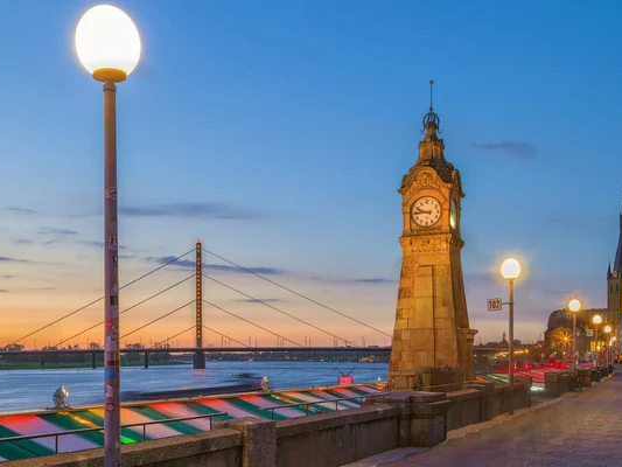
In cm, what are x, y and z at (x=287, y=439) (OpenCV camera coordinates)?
(-34, 299, 1099)

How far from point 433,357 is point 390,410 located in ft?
37.0

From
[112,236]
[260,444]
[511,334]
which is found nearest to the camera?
[112,236]

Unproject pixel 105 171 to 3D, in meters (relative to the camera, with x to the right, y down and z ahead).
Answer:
(-1.71, -0.52, 6.31)

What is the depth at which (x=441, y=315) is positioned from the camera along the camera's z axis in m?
25.1

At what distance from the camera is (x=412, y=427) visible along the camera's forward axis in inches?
575

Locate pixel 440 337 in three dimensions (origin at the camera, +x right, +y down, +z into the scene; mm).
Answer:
(4312, 3477, 25193)

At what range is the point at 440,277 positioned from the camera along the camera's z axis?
82.6 ft

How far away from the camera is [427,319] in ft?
82.8

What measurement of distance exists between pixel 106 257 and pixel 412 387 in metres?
16.6

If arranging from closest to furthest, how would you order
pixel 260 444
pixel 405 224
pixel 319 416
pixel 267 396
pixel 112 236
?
1. pixel 112 236
2. pixel 260 444
3. pixel 319 416
4. pixel 405 224
5. pixel 267 396

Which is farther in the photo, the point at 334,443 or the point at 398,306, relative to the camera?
the point at 398,306

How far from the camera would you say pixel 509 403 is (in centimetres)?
2267

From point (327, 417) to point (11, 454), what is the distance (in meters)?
9.12

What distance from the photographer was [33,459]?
24.8 feet

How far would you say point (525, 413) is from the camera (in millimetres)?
22532

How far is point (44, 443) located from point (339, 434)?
32.4 ft

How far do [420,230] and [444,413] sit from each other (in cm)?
1116

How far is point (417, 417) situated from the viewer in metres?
14.6

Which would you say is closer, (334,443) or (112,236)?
(112,236)

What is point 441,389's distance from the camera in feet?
77.5

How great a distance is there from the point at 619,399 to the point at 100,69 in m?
28.4
